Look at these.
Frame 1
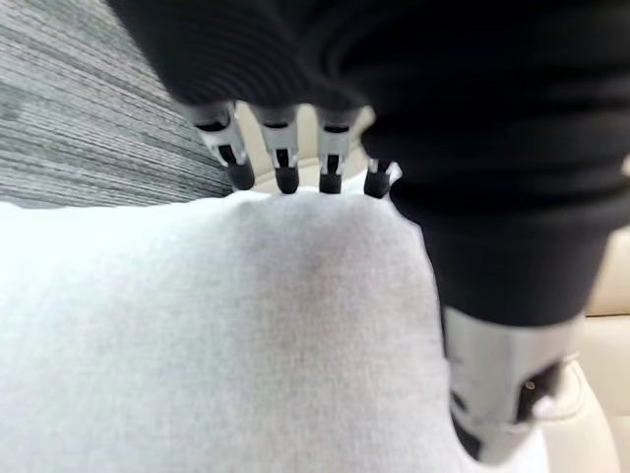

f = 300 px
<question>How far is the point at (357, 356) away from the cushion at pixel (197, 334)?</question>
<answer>2.4 inches</answer>
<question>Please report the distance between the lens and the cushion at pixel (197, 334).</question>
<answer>4.5 inches</answer>
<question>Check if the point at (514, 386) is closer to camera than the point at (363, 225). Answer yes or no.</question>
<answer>Yes</answer>
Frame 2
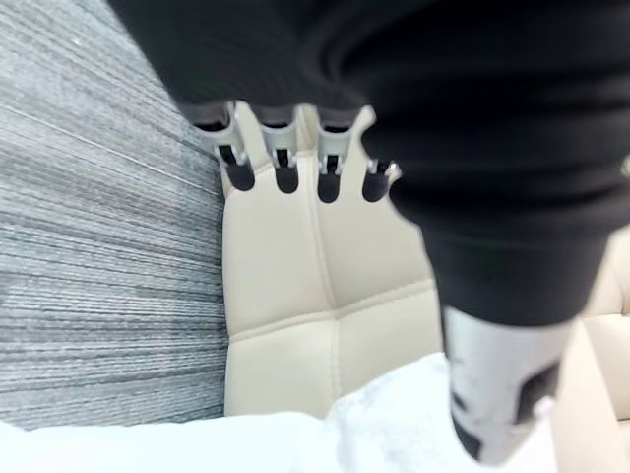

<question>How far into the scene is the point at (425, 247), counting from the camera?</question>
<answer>2.6 inches</answer>
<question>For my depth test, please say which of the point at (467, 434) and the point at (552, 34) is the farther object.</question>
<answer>The point at (467, 434)</answer>
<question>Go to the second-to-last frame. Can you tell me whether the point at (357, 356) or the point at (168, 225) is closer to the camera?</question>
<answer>The point at (357, 356)</answer>
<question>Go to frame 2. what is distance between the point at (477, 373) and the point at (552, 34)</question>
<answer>2.5 inches</answer>
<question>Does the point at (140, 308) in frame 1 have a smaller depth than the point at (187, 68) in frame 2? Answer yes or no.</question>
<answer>No</answer>
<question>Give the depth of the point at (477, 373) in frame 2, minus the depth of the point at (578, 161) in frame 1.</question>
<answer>0.9 inches</answer>
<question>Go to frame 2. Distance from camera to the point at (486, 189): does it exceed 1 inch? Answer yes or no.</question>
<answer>Yes</answer>
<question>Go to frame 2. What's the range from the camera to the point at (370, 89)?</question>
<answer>2.1 inches</answer>
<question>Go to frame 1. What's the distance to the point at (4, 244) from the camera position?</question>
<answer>4.9 inches</answer>
